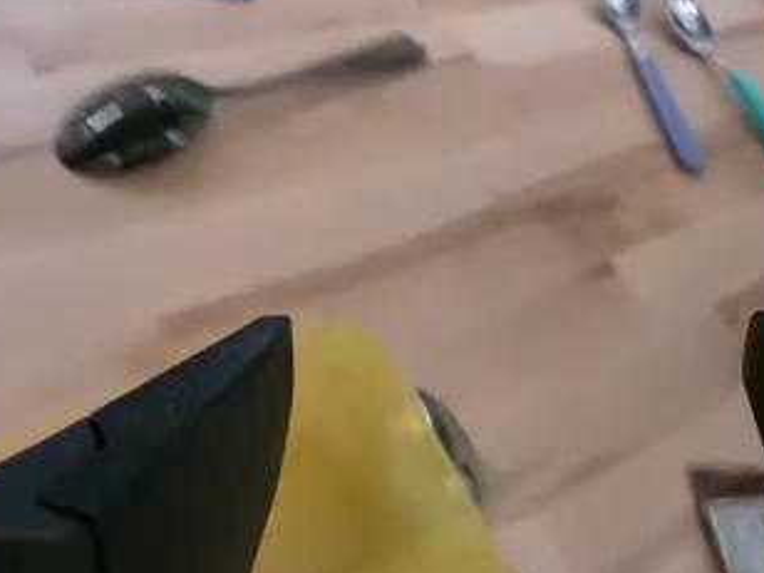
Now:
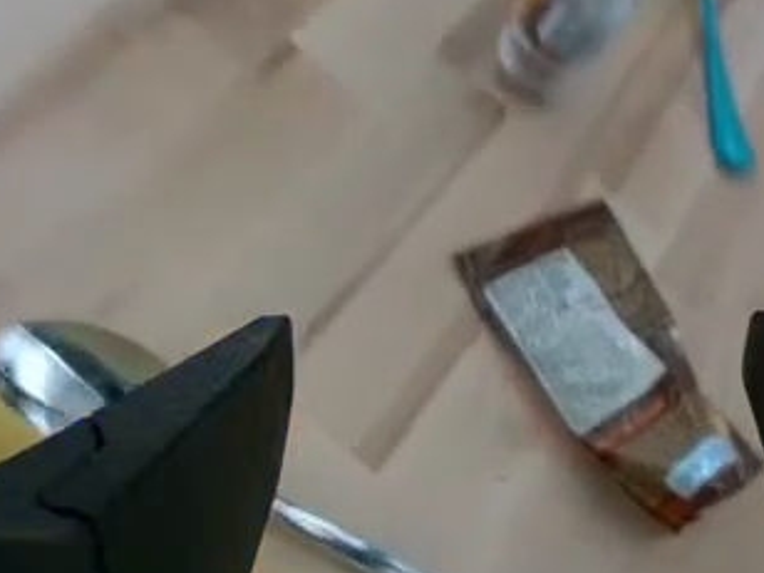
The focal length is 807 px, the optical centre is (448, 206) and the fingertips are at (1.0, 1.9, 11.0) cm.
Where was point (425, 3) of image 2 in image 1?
[715, 269]
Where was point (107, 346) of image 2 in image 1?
[456, 426]
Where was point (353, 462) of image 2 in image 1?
out of view
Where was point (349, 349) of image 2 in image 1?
[597, 503]
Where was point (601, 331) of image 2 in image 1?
out of view
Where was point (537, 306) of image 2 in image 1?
[746, 533]
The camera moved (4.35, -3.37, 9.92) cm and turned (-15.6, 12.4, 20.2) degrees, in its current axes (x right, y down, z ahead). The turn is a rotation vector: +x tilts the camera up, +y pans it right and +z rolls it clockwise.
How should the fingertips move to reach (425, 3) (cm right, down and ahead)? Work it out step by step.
Match in image 1: (715, 269)
Lens distortion: small
Without the rotation = (715, 269) rotated by (15.6, -12.4, -20.2) degrees = (506, -12)
Disparity in x = 506 - 425 = 81 px
Pixels from centre = 506 - 448 = 58 px
Depth = (focal length * move right - pixels from centre * move ahead) / disparity = (807 * 4.35 - 58 * 9.92) / 81 = (3510.45 - 575.36) / 81 = 2935.09 / 81 = 36.2 cm
Right of the camera = (x - centre x) * depth / focal length = (425 - 448) * 36.2 / 807 = -1.0 cm
Down from the camera = (y - centre y) * depth / focal length = (3 - 206) * 36.2 / 807 = -9.1 cm
From the fingertips = (right, down, depth) - fingertips = (-1.0, -9.1, 36.2) - (1.0, 1.9, 11.0) = (-2.0, -11.0, 25.2) cm
Between the fingers? no
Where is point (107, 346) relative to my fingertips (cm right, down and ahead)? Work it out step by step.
Match in image 1: (456, 426)
Lens distortion: small
Without the rotation = (456, 426) rotated by (15.6, -12.4, -20.2) degrees = (321, 221)
Disparity in x = 321 - 107 = 214 px
Pixels from centre = 321 - 448 = -127 px
Depth = (focal length * move right - pixels from centre * move ahead) / disparity = (807 * 4.35 - (-127) * 9.92) / 214 = (3510.45 - (-1259.84)) / 214 = 4770.29 / 214 = 22.3 cm
Right of the camera = (x - centre x) * depth / focal length = (107 - 448) * 22.3 / 807 = -9.4 cm
Down from the camera = (y - centre y) * depth / focal length = (346 - 206) * 22.3 / 807 = 3.9 cm
From the fingertips = (right, down, depth) - fingertips = (-9.4, 3.9, 22.3) - (1.0, 1.9, 11.0) = (-10.4, 2.0, 11.3) cm
Between the fingers? no
